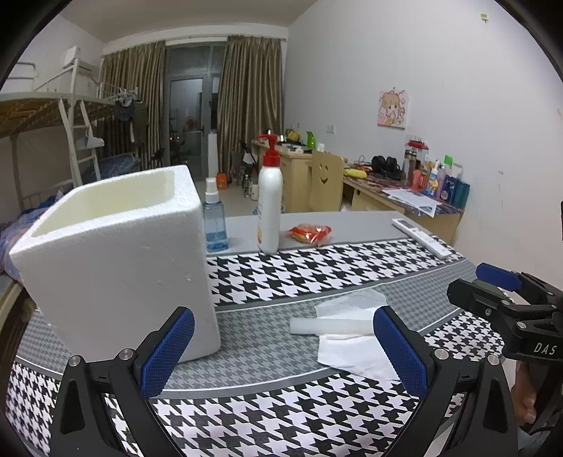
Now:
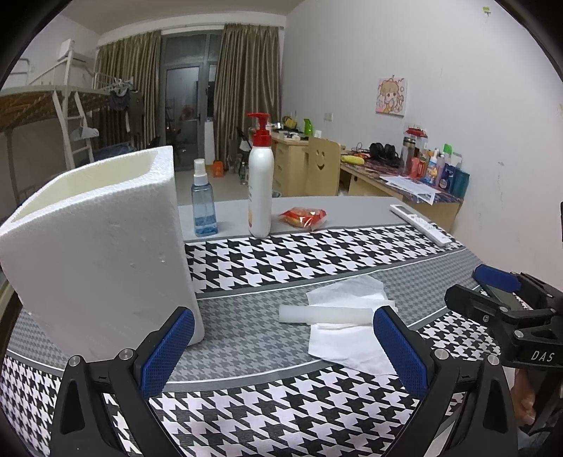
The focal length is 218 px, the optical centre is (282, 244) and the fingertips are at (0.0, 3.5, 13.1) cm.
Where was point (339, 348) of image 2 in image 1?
[346, 356]
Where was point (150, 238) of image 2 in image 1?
[178, 259]
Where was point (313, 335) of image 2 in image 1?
[322, 345]
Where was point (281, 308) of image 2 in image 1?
[292, 321]
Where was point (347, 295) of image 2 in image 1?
[352, 307]
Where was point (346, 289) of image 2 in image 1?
[351, 302]
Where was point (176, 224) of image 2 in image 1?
[202, 247]
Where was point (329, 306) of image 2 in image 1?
[336, 318]
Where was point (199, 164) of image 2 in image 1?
[210, 182]
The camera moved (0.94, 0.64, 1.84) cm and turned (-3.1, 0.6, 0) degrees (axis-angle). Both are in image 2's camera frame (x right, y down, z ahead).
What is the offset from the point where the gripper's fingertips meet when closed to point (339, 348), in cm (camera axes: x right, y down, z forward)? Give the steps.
Same point in image 1: (346, 356)
Lens distortion: too large to triangulate
Estimated depth ≈ 19.0 cm
Right of the camera ≈ 5.5 cm
Down from the camera ≈ 10.1 cm
From the fingertips = (right, down, depth) − fingertips = (5.5, 10.1, 19.0) − (0.0, 3.5, 13.1) = (5.5, 6.6, 5.9) cm
Between the fingers? no
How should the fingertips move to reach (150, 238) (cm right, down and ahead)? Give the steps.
Same point in image 1: (178, 259)
Lens distortion: too large to triangulate
Estimated depth ≈ 11.4 cm
Right of the camera ≈ -8.1 cm
Down from the camera ≈ -0.4 cm
From the fingertips = (right, down, depth) − fingertips = (-8.1, -0.4, 11.4) − (0.0, 3.5, 13.1) = (-8.1, -3.9, -1.7) cm
Between the fingers? no
